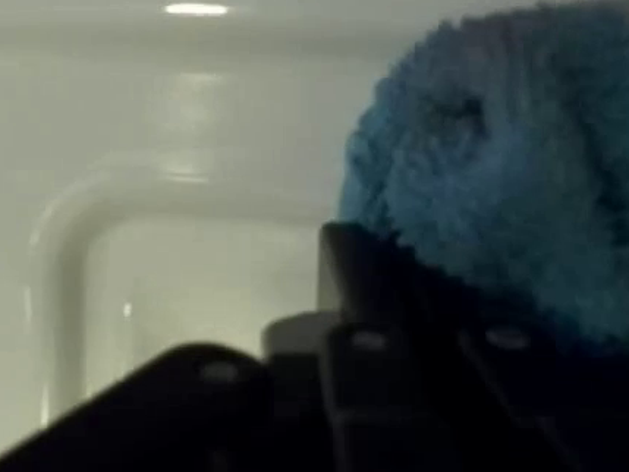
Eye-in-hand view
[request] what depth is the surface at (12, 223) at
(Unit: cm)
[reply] I'd estimate 19.7 centimetres.
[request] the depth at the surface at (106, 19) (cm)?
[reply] Around 18.4 centimetres.
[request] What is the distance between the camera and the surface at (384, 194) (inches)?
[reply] Close to 6.3 inches.
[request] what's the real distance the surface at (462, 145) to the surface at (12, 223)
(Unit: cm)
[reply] They're about 9.0 centimetres apart.
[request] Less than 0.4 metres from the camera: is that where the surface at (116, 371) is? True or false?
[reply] true
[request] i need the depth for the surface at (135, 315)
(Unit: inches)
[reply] That's 8.1 inches.
